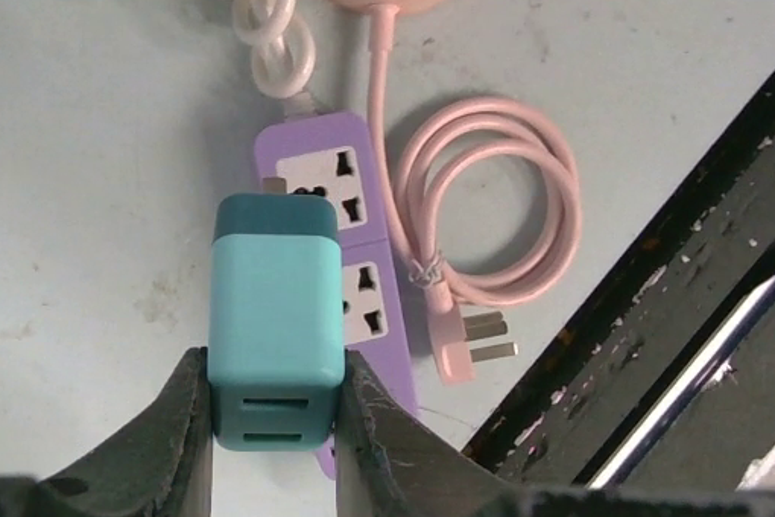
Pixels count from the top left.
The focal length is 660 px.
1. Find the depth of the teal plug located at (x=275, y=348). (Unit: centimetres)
About 12.2 centimetres
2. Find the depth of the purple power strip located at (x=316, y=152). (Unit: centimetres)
About 27.0 centimetres
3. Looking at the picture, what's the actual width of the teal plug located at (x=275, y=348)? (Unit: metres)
About 0.025 metres
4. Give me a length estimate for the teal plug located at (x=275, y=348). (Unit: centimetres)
About 5.3 centimetres
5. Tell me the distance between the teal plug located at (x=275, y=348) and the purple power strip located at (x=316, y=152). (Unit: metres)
About 0.162 metres
